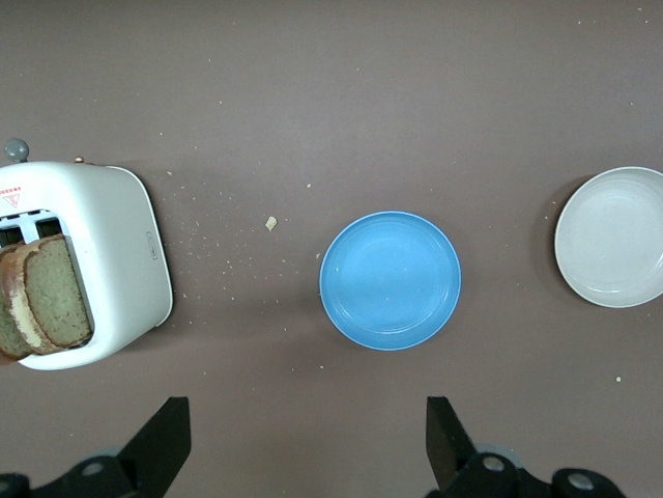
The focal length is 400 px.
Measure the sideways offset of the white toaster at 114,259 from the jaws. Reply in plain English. The left-right offset of the white toaster at 114,259 with respect to the end effector is 0.232 m left.
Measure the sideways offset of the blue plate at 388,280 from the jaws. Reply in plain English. The left-right offset of the blue plate at 388,280 with respect to the end effector is 0.087 m right.
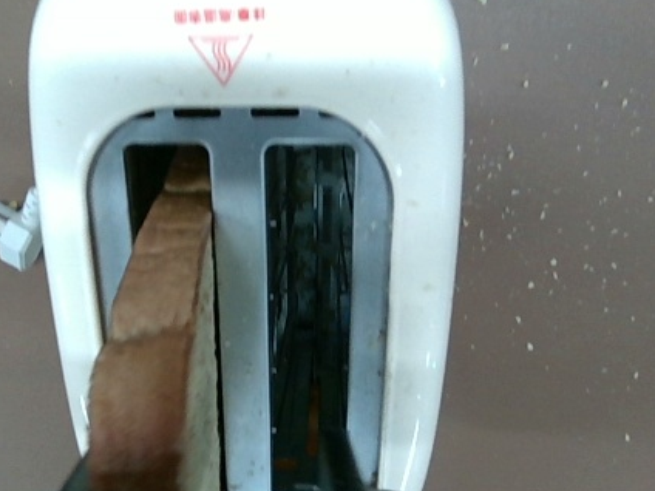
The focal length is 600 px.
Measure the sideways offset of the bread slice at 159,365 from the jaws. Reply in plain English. The left-right offset of the bread slice at 159,365 with respect to the end effector is 0.010 m left.
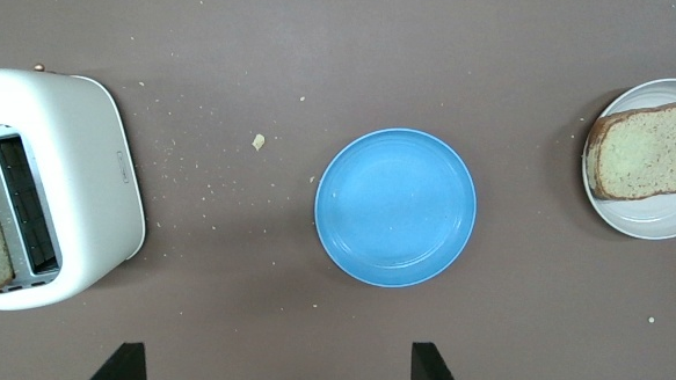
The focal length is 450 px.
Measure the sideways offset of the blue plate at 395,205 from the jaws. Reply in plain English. The left-right offset of the blue plate at 395,205 with respect to the end effector is 0.119 m right.
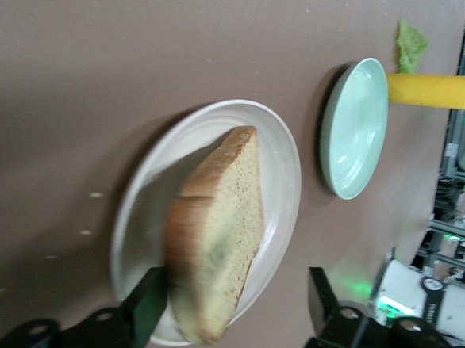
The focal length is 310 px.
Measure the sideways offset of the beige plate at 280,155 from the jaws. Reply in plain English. The left-right offset of the beige plate at 280,155 with respect to the end effector is 0.034 m right.
